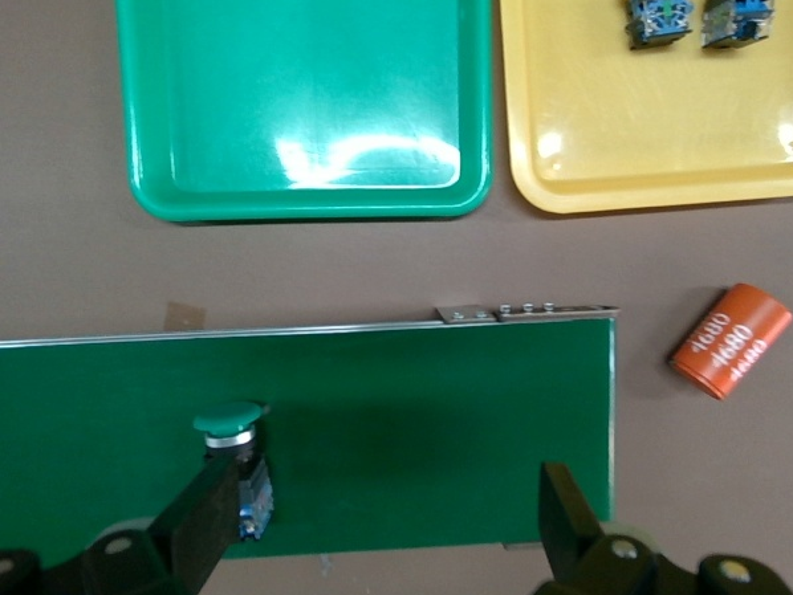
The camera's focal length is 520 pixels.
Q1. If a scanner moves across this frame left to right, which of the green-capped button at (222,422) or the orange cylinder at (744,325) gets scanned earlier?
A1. the green-capped button

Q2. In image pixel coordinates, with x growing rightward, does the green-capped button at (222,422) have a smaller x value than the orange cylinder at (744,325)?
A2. yes

